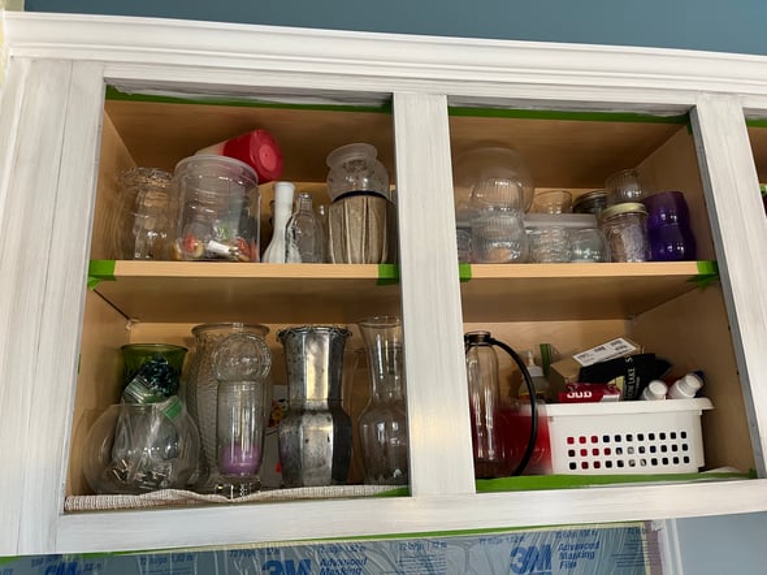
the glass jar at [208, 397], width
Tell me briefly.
The real-world width of the glass jar at [208, 397] is close to 0.13 metres.
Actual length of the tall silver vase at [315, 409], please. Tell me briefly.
Taking its longest dimension, the tall silver vase at [315, 409] measures about 0.23 metres.
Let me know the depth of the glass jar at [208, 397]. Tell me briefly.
The distance from the camera to the glass jar at [208, 397] is 1.44 metres.
